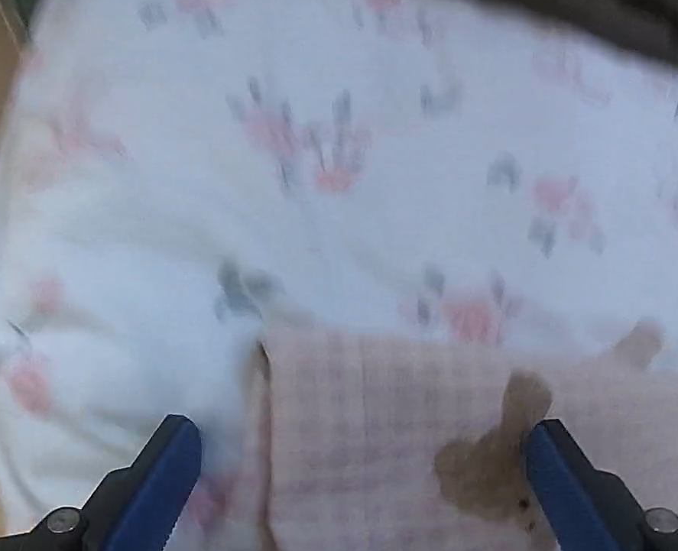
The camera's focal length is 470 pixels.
Quick one: depth of the spot at pixel (95, 297)?
[a] 13.8 cm [b] 7.5 cm

[a]

Quick one: depth of the spot at pixel (420, 372)?
[a] 18.2 cm [b] 12.7 cm [c] 26.1 cm [d] 8.9 cm

[b]

Quick one: depth of the spot at pixel (472, 50)?
[a] 45.2 cm [b] 22.4 cm

[b]

Quick one: depth of the spot at pixel (480, 490)?
[a] 6.1 cm [b] 11.4 cm [c] 1.7 cm [d] 3.2 cm

[b]

Quick one: depth of the spot at pixel (142, 137)?
[a] 16.6 cm [b] 32.1 cm

[a]

